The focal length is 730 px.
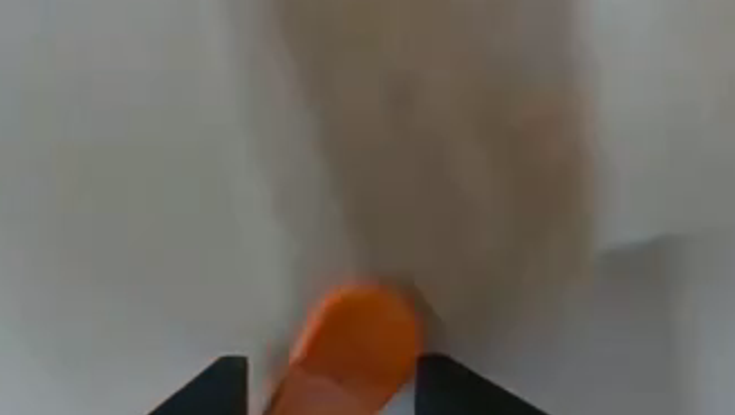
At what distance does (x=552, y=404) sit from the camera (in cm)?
11.4

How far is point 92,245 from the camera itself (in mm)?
102

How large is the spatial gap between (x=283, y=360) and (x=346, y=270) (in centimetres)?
1.8

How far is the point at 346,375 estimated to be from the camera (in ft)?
0.354

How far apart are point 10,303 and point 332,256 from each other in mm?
50

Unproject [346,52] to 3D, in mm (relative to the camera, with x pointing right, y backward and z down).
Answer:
(-3, -96, -20)

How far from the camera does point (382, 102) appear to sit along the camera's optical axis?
0.098 metres

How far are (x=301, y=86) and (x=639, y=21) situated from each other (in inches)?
1.70

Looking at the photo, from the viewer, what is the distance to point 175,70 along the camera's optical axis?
0.096 metres

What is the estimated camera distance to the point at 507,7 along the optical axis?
9.6 centimetres

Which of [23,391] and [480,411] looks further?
[23,391]

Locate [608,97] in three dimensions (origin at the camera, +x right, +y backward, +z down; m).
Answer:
(0.031, -0.100, -0.014)

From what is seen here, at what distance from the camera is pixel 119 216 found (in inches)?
3.98

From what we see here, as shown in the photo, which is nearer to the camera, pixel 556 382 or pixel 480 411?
pixel 480 411

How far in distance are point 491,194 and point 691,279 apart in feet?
0.104

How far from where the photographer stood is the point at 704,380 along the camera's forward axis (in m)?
0.114

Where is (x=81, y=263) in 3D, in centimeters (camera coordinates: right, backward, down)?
(-4.2, -10.3, 0.8)

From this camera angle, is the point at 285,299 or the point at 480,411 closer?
the point at 480,411

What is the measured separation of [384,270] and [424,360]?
14 mm

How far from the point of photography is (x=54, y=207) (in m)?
0.100
